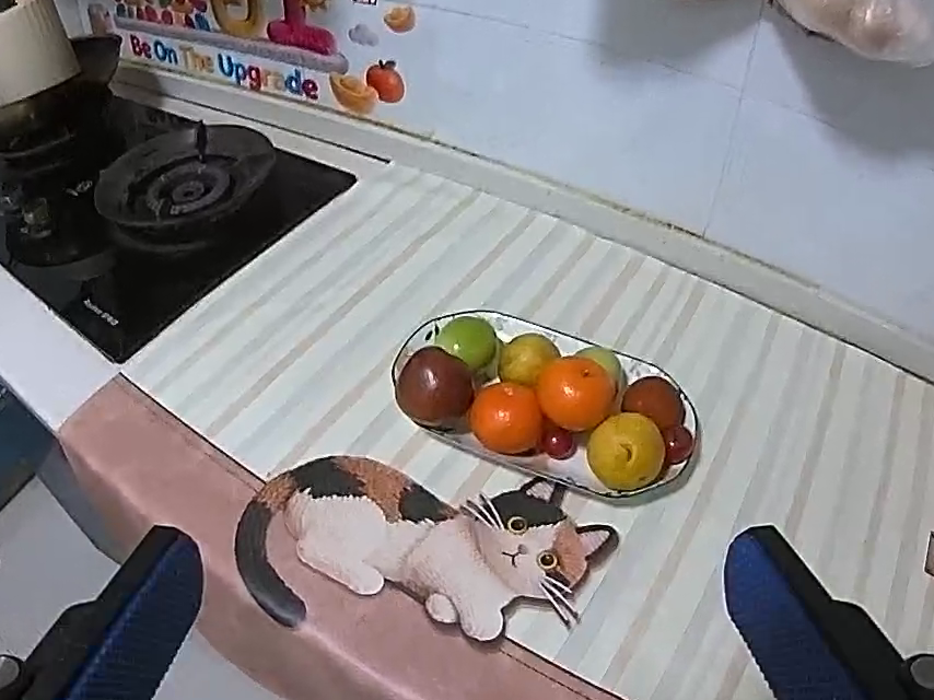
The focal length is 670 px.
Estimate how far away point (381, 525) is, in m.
0.53
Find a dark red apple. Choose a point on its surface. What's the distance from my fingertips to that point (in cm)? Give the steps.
Where the fingertips would meet: pixel (458, 514), depth: about 13.1 cm
Dark red apple: pixel (436, 386), depth: about 53.2 cm
Ahead = object depth - fingertip depth = 53.2 - 13.1 = 40.1 cm
Right of the fingertips: about -1.8 cm
Down from the fingertips: about 0.3 cm
Distance = sqrt(ahead^2 + right^2 + down^2) = sqrt(40.1^2 + (-1.8)^2 + 0.3^2) = 40.1 cm
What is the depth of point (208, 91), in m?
1.03
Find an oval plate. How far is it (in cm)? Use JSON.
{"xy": [683, 400], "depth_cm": 57.2}
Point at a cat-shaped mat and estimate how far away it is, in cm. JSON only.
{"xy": [423, 543], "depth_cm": 51.6}
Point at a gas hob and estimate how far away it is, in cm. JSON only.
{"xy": [150, 220], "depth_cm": 75.8}
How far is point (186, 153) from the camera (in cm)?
86.3
